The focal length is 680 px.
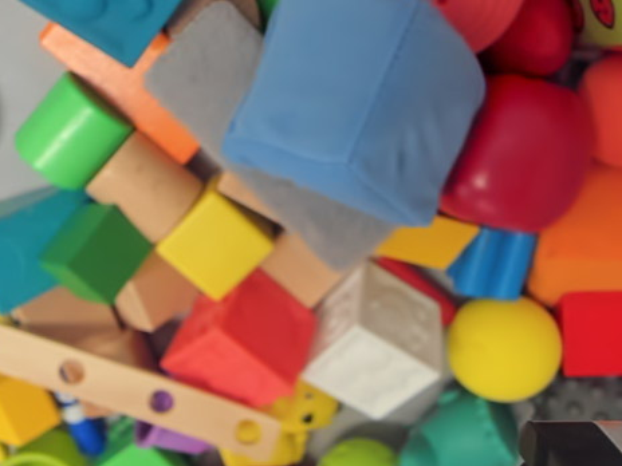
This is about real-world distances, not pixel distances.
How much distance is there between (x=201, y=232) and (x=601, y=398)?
238 millimetres

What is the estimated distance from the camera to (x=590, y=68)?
13.86 inches

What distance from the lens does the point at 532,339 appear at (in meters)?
0.38

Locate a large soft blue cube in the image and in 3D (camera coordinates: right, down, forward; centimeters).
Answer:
[355,90], at (1.6, -5.2, 25.1)

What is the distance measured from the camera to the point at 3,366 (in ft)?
1.15

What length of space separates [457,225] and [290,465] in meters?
0.20

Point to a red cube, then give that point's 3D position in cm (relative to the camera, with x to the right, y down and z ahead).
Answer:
[240, 339], at (-3.6, 5.4, 34.1)

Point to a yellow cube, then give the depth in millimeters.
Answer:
(216, 240), 345 millimeters

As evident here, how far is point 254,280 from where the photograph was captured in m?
0.37

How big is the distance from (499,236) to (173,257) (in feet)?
0.57

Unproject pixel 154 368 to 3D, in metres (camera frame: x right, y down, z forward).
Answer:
(-0.092, 0.080, 0.393)

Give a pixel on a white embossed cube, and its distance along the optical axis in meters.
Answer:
[374,339], 0.348 meters

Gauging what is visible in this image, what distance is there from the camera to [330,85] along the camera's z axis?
0.839ft

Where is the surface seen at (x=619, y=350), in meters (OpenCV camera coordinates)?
(0.170, 0.065, 0.385)

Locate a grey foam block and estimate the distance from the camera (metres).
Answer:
(221,76), 0.289 metres

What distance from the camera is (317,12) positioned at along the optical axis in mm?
263

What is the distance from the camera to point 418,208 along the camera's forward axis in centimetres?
28.7

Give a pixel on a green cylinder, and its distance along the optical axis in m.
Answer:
[70, 131], 0.322 m

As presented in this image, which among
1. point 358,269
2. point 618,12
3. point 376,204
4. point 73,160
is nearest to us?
point 376,204

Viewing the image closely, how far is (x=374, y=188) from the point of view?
10.29 inches

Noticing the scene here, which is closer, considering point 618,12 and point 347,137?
point 347,137

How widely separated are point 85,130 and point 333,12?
0.14 m

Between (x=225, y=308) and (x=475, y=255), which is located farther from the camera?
(x=475, y=255)
